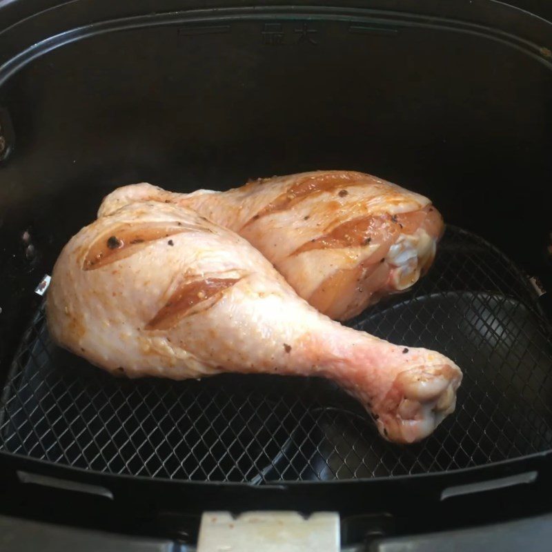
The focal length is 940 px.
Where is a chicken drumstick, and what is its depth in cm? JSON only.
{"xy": [225, 319], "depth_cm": 31.6}
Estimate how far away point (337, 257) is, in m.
0.335
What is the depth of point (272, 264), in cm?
34.5
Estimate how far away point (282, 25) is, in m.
0.361
